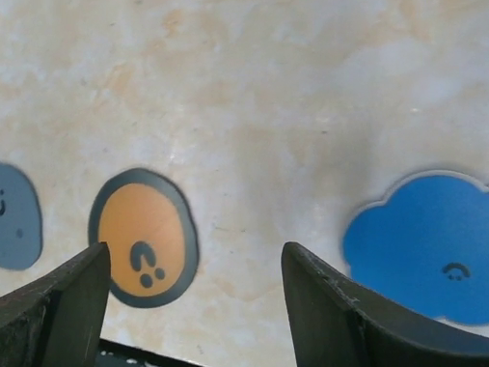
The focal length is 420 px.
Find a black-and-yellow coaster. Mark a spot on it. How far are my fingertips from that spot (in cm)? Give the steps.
Where the fingertips would meet: pixel (195, 251), depth ~ 14.9 cm
Black-and-yellow coaster: pixel (142, 221), depth ~ 26.3 cm
Forward = object depth - fingertip depth = 26.3 - 14.9 = 11.4 cm
Right of the fingertips ~ -3.7 cm
Down from the fingertips ~ -0.3 cm
Distance = sqrt(forward**2 + right**2 + down**2) = sqrt(11.4**2 + (-3.7)**2 + (-0.3)**2) = 12.0 cm
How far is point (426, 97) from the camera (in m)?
0.19
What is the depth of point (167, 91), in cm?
24.2
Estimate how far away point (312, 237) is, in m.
0.22
